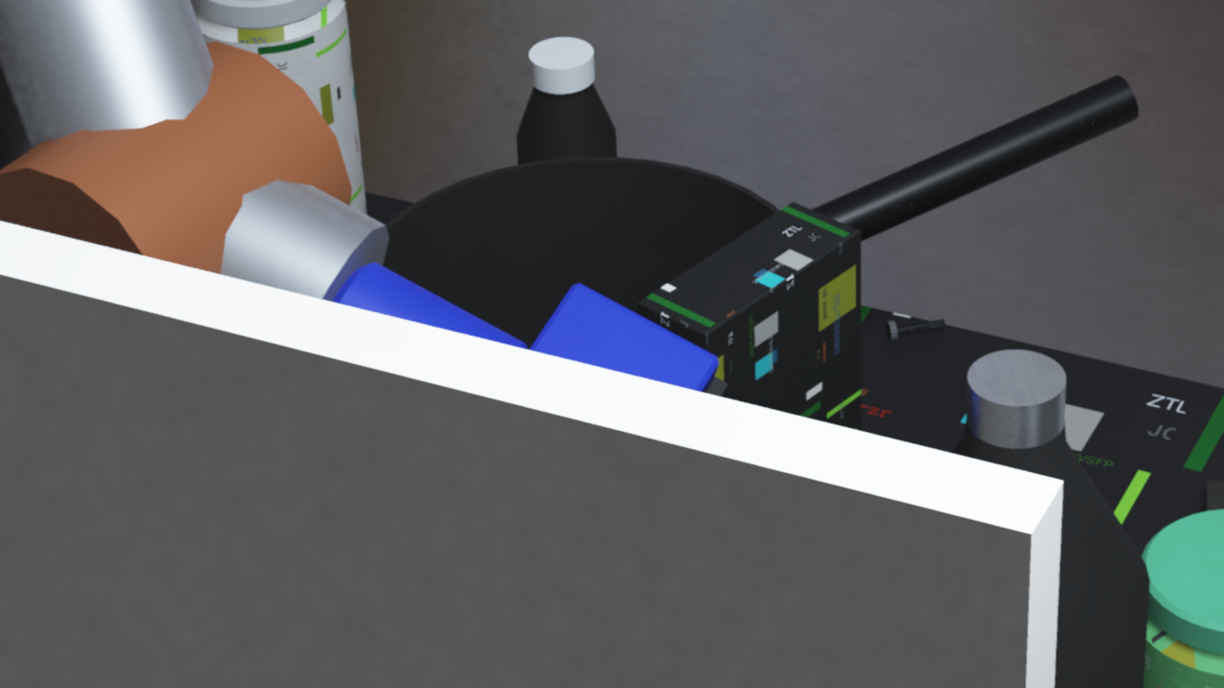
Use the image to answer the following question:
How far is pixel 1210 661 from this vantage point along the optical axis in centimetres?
122.1

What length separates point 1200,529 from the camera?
1.258 m

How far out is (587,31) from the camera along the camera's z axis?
3641 millimetres

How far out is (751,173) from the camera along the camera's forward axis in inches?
133.14

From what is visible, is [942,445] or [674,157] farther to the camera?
[674,157]

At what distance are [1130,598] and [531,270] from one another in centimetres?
54.4

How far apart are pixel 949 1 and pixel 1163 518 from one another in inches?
89.09

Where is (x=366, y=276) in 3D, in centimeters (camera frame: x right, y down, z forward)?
(-8.3, -2.3, 111.6)

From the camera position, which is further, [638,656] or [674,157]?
[674,157]

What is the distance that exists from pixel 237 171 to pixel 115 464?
30.6 centimetres

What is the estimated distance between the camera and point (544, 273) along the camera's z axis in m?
1.526

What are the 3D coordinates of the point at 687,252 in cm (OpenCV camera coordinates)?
(3.4, -4.2, 150.9)

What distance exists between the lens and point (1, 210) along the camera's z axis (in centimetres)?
110.8

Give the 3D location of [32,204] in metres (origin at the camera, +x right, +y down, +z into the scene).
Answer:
(-0.193, -0.047, 1.096)

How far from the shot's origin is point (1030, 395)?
99.8cm

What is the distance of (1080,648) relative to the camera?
1.017m

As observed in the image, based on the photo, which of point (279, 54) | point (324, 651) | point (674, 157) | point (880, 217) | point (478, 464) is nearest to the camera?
point (478, 464)

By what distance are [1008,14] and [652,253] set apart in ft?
7.143

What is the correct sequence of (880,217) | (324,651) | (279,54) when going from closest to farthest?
(324,651)
(880,217)
(279,54)

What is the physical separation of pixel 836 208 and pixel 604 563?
0.704 meters

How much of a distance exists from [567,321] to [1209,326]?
6.825ft

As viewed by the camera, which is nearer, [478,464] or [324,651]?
[478,464]

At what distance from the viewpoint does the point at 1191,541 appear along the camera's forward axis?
1.252 metres
